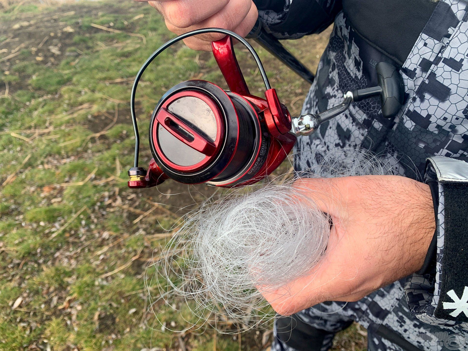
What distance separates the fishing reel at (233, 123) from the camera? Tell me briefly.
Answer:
It's about 9.0 inches away.
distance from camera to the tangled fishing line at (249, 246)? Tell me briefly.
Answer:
The tangled fishing line at (249, 246) sits about 10.8 inches away.
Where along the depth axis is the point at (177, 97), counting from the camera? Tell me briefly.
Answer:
Roughly 9.3 inches.
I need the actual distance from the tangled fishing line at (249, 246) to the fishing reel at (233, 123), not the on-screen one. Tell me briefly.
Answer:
Around 3.7 inches.
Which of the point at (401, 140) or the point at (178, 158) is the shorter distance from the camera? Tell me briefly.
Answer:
That's the point at (178, 158).
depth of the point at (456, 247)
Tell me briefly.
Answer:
Around 8.3 inches.
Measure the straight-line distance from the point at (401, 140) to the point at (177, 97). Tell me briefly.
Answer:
Looks like 6.2 inches.
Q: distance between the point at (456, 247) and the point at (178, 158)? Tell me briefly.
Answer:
Estimated: 6.5 inches.
